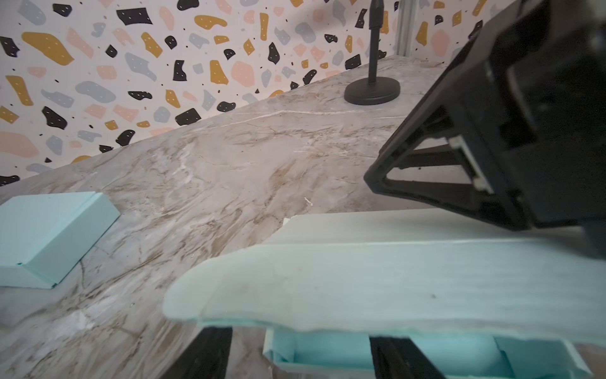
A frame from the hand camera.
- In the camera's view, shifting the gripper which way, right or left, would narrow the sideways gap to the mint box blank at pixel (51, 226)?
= left
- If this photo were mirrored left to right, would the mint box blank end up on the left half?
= no
